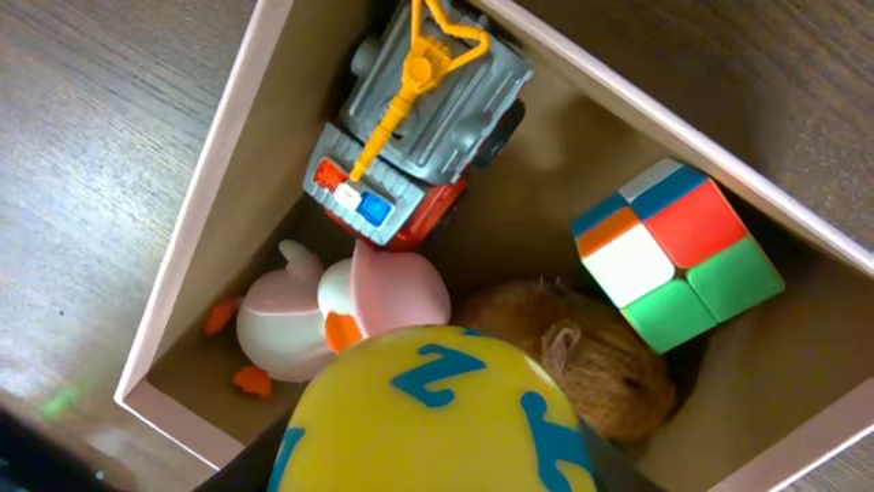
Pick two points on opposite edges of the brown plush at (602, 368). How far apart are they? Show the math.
True size ≈ 8.2 cm
Edge pixels: (496, 287), (667, 418)
Size in pixels = √((667 − 496)² + (418 − 287)²) = 215 px
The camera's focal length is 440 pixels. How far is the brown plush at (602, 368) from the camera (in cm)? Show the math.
Distance from the camera = focal length × true size / size in pixels = 440 × 8.2 / 215 = 16.8 cm
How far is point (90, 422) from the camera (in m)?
0.340
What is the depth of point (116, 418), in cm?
33.3
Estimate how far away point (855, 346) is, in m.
0.121
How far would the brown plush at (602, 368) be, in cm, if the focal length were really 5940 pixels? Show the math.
Distance from the camera = focal length × true size / size in pixels = 5940 × 8.2 / 215 = 226.5 cm
